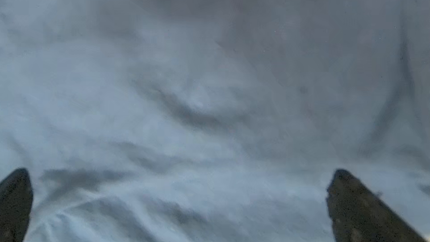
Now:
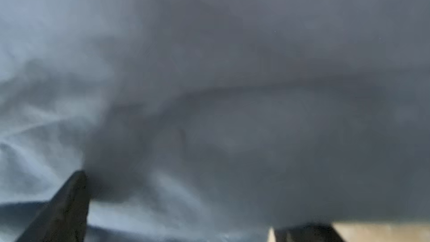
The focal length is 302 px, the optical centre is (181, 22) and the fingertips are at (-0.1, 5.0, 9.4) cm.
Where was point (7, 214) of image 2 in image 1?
out of view
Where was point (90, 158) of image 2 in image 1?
[120, 223]
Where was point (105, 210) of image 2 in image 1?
out of view
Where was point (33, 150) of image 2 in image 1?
[82, 219]
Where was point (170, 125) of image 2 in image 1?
[170, 199]
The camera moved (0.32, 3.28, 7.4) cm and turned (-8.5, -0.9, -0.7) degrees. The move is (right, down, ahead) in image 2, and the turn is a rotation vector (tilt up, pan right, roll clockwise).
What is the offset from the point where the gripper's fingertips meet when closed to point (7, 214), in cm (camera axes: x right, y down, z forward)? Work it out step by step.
In image 1: out of view, so can't triangulate
Depth ≈ 12.1 cm
Right of the camera ≈ -7.0 cm
Down from the camera ≈ 7.2 cm
Offset = (right, down, depth) − fingertips = (-7.0, 7.2, 12.1) − (-0.1, 5.0, 9.4) = (-6.9, 2.2, 2.7) cm
Between the fingers? no
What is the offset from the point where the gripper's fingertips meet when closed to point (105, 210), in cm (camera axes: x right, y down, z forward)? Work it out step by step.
In image 1: out of view, so can't triangulate
Depth ≈ 9.8 cm
Right of the camera ≈ -2.5 cm
Down from the camera ≈ 5.7 cm
Offset = (right, down, depth) − fingertips = (-2.5, 5.7, 9.8) − (-0.1, 5.0, 9.4) = (-2.4, 0.7, 0.4) cm
Between the fingers? maybe
